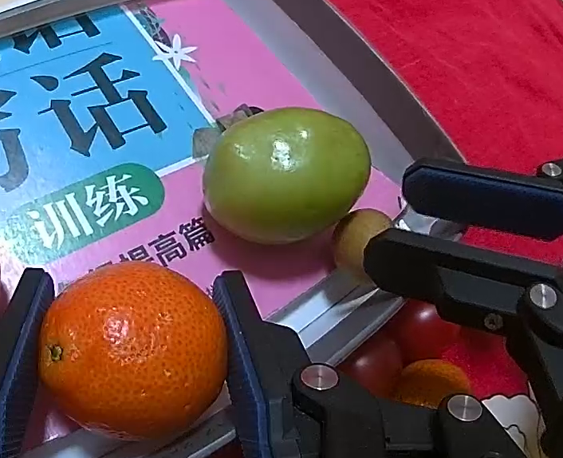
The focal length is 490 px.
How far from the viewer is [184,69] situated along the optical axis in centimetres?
17.8

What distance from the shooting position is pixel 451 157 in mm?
174

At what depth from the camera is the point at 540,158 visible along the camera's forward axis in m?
0.25

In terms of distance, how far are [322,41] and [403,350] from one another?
0.404 ft

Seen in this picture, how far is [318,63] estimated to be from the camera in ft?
0.65

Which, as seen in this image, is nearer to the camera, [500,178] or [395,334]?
[500,178]

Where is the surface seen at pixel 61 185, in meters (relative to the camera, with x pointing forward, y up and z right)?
(0.137, 0.012, -0.066)

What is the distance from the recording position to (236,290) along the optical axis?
0.366 ft

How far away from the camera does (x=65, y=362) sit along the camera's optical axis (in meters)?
0.09

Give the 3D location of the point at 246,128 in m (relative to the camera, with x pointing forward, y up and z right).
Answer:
(0.137, 0.028, -0.009)

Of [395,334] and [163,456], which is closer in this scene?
[163,456]

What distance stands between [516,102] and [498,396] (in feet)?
0.55

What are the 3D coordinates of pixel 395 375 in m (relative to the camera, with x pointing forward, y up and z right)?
(0.151, -0.047, 0.038)

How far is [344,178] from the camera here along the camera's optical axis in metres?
0.14

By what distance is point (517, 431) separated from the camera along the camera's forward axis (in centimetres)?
17.6

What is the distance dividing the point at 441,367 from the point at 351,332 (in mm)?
50

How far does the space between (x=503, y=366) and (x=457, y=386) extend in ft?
0.16

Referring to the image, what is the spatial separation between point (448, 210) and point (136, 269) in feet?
0.32

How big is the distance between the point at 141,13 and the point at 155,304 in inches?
5.47

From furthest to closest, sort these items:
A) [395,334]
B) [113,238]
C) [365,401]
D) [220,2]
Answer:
[220,2], [395,334], [113,238], [365,401]

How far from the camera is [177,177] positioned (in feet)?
0.51

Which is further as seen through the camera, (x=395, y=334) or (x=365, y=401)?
(x=395, y=334)

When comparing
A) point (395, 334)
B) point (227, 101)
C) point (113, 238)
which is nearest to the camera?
point (113, 238)
